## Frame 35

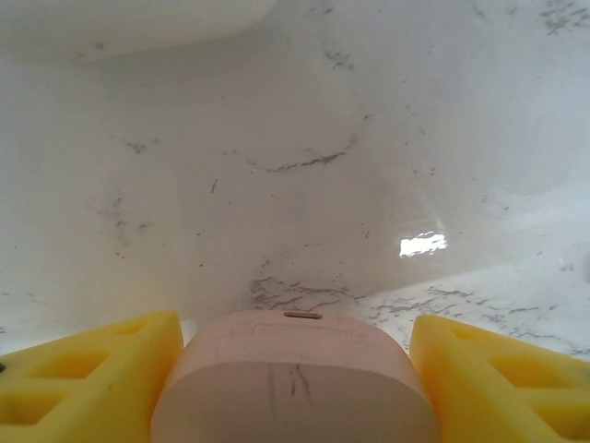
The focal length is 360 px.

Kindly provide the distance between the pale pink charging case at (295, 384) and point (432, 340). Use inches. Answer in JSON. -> {"result_in": 1.3}
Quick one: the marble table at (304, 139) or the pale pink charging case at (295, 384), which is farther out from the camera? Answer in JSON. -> {"result": "marble table"}
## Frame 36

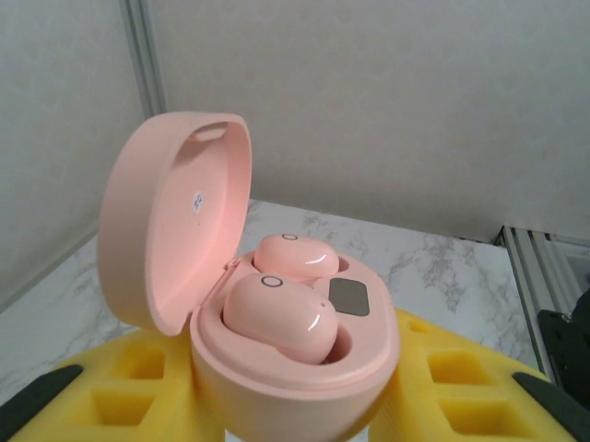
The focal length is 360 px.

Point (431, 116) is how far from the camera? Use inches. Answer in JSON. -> {"result_in": 24.6}
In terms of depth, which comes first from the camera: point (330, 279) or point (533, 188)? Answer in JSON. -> {"result": "point (330, 279)"}
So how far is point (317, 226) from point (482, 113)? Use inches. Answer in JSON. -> {"result_in": 13.3}
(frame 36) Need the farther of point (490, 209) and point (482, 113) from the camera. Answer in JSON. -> {"result": "point (490, 209)"}
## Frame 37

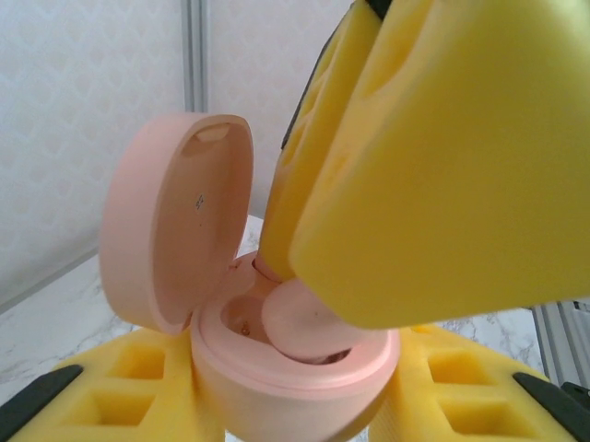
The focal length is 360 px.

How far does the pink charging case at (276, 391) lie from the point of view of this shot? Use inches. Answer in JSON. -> {"result_in": 2.4}
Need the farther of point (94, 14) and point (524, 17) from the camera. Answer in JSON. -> {"result": "point (94, 14)"}
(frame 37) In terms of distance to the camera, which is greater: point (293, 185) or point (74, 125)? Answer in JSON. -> {"result": "point (74, 125)"}
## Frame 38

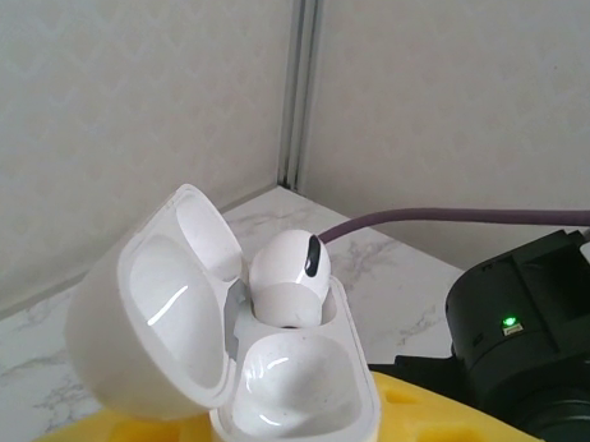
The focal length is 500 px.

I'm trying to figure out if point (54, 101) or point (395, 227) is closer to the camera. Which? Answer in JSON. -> {"result": "point (54, 101)"}
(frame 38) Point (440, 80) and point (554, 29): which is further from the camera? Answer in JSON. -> {"result": "point (440, 80)"}
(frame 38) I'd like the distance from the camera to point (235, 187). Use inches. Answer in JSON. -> {"result_in": 33.2}
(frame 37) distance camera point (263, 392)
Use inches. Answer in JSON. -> {"result_in": 2.4}
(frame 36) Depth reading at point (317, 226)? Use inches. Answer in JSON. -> {"result_in": 26.9}
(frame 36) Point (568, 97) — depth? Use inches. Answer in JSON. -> {"result_in": 21.7}
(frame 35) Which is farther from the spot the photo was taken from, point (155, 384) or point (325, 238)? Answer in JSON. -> {"result": "point (325, 238)"}
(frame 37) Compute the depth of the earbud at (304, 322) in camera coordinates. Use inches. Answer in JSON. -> {"result_in": 2.4}
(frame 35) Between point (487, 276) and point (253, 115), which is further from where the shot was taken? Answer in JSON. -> {"result": "point (487, 276)"}
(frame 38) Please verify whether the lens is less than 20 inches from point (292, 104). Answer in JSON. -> {"result": false}
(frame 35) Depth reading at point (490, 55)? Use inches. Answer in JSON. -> {"result_in": 3.3}
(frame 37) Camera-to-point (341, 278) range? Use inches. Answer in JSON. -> {"result_in": 1.7}
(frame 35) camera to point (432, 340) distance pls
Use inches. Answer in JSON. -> {"result_in": 3.0}
